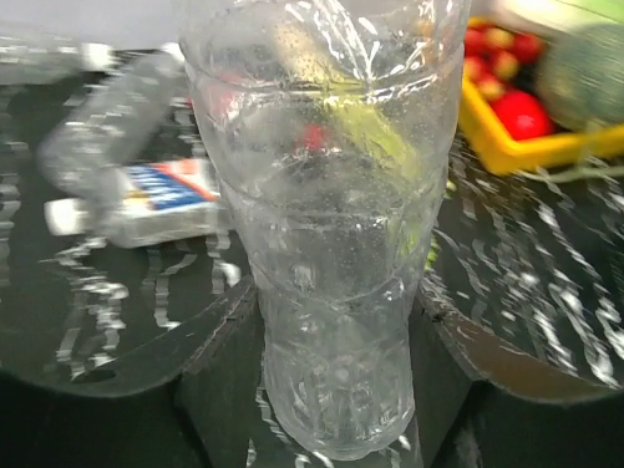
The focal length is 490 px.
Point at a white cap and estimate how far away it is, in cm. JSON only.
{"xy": [66, 217], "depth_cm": 39.9}
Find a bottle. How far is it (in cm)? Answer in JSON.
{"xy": [116, 122], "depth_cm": 46.8}
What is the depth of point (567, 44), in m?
0.523
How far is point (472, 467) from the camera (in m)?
0.071
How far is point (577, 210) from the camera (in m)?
0.586
